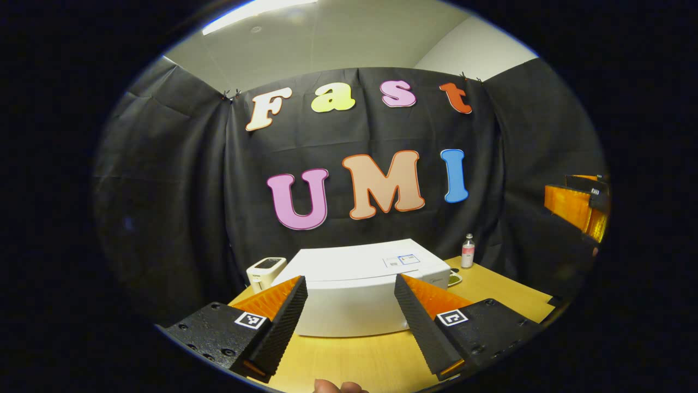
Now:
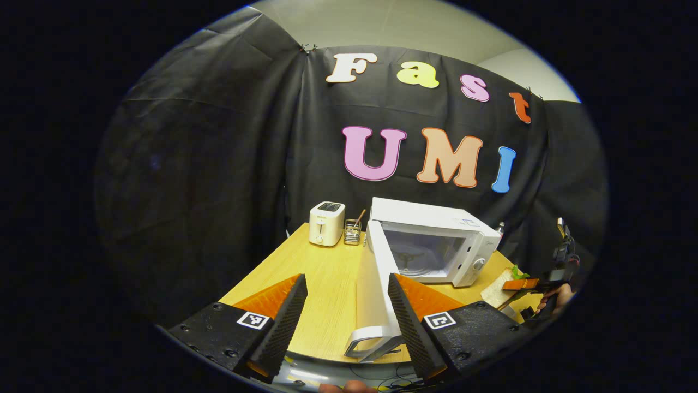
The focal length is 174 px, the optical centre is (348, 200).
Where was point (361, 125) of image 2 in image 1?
[283, 172]
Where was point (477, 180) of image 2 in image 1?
[424, 198]
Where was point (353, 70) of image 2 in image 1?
[269, 111]
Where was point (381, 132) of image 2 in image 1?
[303, 175]
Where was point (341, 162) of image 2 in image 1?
[274, 216]
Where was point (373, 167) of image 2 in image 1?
[304, 215]
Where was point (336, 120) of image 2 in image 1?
[260, 172]
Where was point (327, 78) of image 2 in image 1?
[247, 127]
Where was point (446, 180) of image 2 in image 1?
[386, 209]
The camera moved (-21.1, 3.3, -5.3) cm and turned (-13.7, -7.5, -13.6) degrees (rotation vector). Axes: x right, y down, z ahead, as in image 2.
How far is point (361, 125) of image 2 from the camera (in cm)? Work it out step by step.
In image 1: (283, 172)
Lens distortion: too large to triangulate
Depth ~ 78.3 cm
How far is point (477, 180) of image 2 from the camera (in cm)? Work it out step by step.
In image 1: (424, 198)
Lens distortion: too large to triangulate
Depth ~ 72.6 cm
